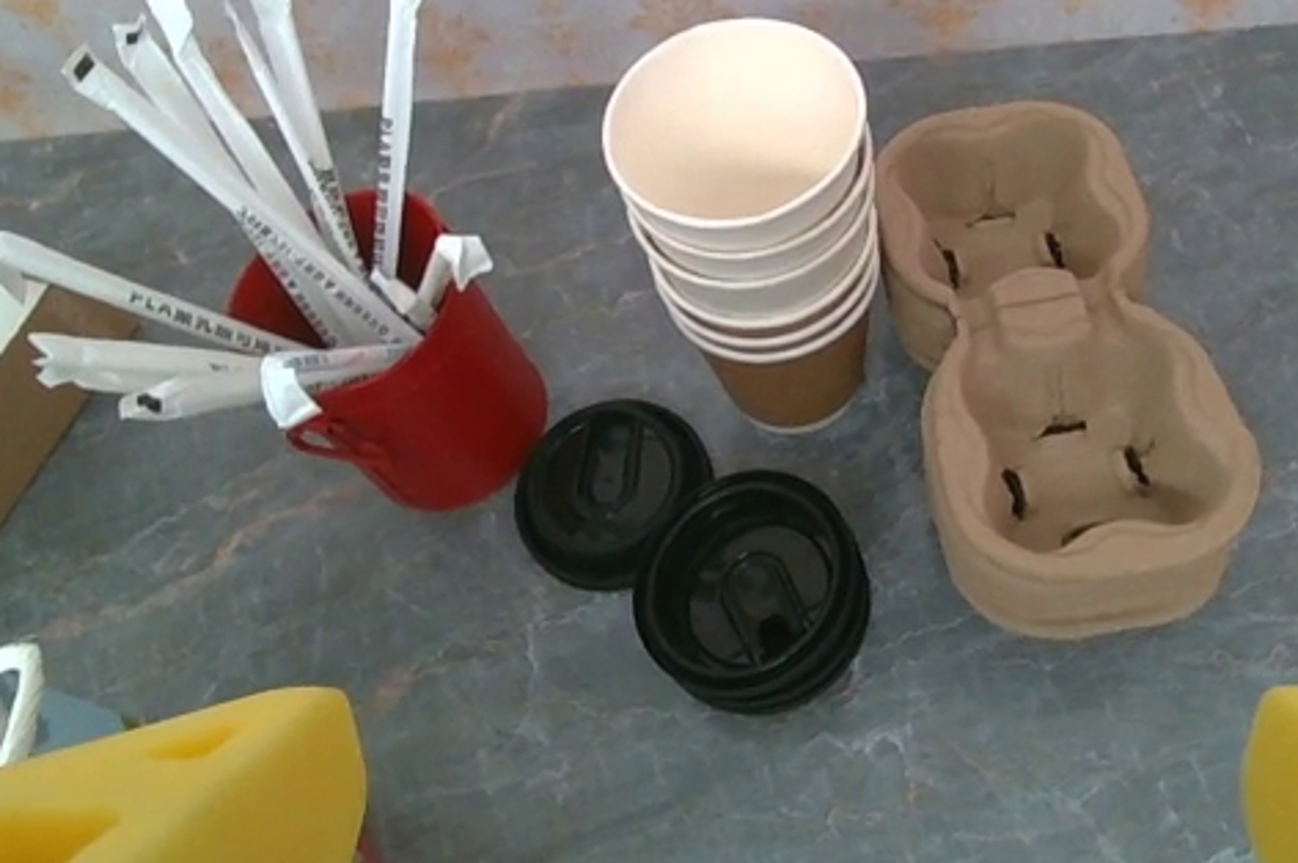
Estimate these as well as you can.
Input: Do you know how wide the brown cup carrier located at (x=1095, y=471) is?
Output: roughly 9.7 cm
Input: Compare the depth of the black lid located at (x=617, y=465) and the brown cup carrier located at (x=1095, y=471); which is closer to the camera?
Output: the brown cup carrier
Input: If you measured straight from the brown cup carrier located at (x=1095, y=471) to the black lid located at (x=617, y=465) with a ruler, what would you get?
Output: roughly 20.6 cm
